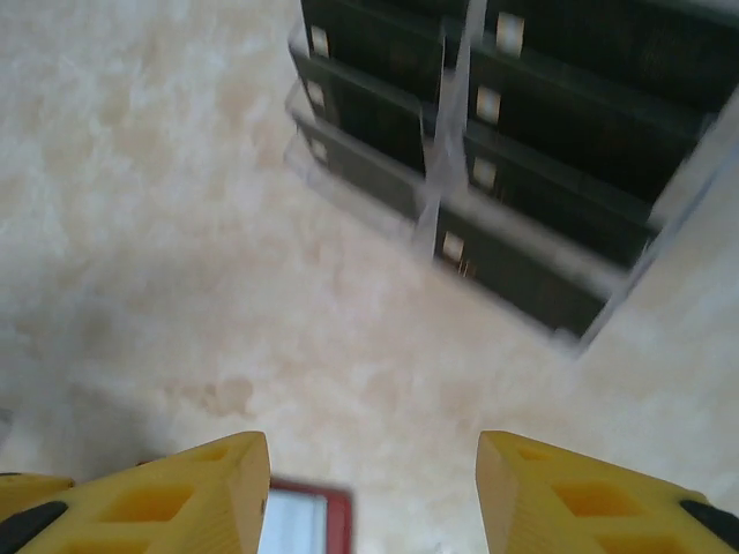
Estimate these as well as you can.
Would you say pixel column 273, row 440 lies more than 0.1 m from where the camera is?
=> yes
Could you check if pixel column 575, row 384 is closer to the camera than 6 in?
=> no
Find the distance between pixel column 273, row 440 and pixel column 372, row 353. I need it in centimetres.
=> 8.5 cm
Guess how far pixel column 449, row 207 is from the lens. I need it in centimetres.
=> 21.2 cm
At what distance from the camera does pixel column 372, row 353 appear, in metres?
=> 0.267 m
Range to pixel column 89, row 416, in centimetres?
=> 34.3 cm
